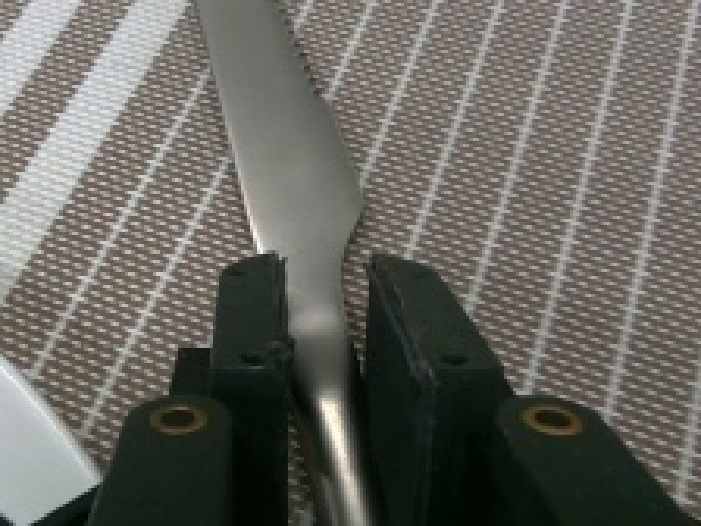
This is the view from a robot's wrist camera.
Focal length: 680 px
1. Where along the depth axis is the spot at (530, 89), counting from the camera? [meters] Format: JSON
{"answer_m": 0.141}
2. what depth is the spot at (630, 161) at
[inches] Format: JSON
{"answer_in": 5.3}
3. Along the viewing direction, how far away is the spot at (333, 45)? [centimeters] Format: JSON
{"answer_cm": 14.3}
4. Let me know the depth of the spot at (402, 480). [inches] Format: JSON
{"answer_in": 3.1}
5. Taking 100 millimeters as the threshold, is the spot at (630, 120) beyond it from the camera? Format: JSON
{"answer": true}
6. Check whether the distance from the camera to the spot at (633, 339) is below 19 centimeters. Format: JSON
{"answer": true}
